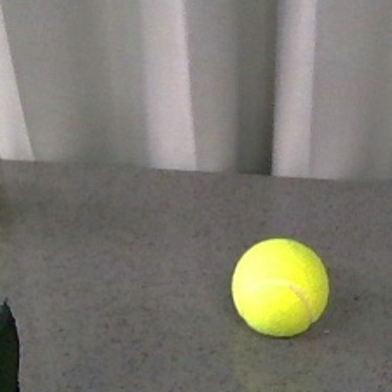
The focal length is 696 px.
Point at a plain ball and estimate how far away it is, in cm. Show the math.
Location: (279, 286)
Endpoints: (245, 322), (315, 252)
Span in the image = sqrt((315 - 245)^2 + (322 - 252)^2) = 99 px
Real span ≈ 6.8 cm
Distance = focal length * real span / span in the image = 696 * 6.8 / 99 = 47.8 cm
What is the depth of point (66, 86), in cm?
69.0
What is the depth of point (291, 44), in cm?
62.3
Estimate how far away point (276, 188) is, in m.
0.68
